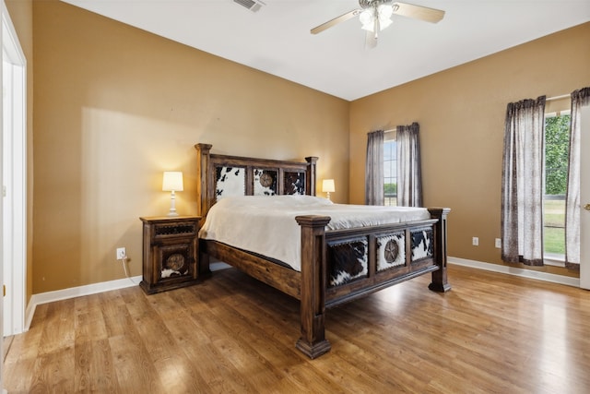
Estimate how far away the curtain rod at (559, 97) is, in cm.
316.3
